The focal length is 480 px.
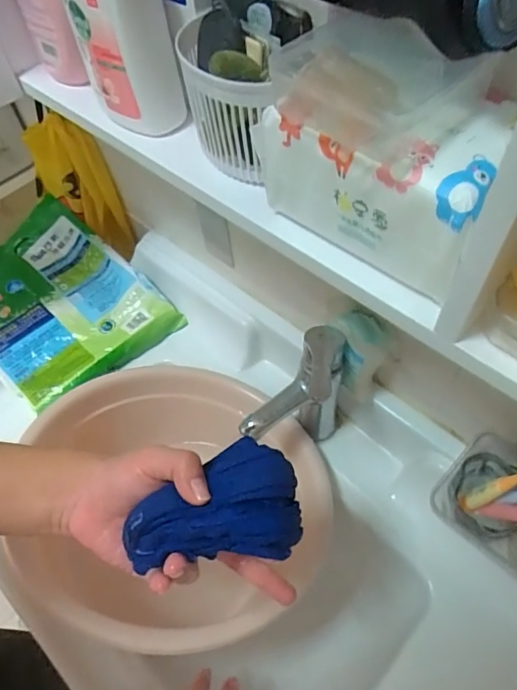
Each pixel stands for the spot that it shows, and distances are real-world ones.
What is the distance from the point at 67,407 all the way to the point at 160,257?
28.8cm

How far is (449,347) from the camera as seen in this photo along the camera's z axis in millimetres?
298

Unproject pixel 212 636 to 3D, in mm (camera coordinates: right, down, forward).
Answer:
(-41, 261, 417)

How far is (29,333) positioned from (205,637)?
19.89 inches

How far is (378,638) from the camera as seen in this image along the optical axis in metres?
0.54

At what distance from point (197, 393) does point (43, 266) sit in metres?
0.36

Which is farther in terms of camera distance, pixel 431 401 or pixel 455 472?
pixel 431 401

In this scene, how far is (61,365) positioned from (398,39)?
599 millimetres

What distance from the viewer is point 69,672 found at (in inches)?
19.10

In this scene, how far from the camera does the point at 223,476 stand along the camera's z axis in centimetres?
32.9

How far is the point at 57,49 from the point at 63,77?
0.04 meters

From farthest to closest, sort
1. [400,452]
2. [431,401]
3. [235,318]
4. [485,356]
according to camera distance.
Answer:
[235,318] > [400,452] > [431,401] > [485,356]

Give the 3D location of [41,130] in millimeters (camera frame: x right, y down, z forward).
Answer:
(-313, -308, 716)

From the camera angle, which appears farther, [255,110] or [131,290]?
[131,290]

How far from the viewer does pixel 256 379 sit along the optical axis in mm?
714

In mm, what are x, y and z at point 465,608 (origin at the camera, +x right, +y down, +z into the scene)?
(231, 295, 518)

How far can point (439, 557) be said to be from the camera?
0.55 meters

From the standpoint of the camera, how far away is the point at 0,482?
1.139 feet

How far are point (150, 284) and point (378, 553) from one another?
507 millimetres

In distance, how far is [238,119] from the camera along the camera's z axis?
0.35 metres

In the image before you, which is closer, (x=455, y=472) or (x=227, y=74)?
(x=227, y=74)

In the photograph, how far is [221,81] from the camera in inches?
12.72

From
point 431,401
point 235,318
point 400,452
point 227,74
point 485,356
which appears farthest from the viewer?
point 235,318
